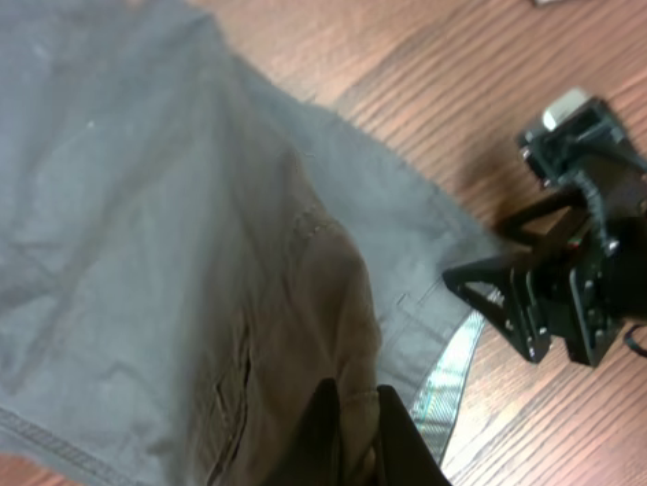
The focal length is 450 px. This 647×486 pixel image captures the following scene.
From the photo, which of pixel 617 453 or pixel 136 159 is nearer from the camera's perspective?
pixel 136 159

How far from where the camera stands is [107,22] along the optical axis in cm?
30.9

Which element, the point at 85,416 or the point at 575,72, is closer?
the point at 85,416

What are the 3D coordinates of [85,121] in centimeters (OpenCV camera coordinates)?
(-15.8, -8.1, 31.1)

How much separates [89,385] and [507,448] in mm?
312

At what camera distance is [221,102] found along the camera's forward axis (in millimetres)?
318

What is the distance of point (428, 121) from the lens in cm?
32.8

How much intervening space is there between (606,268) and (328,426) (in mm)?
202

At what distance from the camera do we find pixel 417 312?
313mm

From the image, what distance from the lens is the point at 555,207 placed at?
27.3 cm

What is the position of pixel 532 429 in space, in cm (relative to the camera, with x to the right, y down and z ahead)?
(16.9, 15.0, 34.3)

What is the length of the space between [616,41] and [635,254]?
8.78 inches

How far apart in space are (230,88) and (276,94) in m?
0.031

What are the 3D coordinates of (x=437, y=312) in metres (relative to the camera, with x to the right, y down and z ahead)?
(0.082, 0.050, 0.313)

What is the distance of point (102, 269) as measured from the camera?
0.314 m

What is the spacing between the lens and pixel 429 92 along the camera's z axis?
0.327 m

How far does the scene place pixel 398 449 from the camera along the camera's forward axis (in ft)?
0.209

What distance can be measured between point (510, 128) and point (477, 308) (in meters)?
0.148

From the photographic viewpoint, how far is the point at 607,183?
0.208 meters

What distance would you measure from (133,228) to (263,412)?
153 millimetres
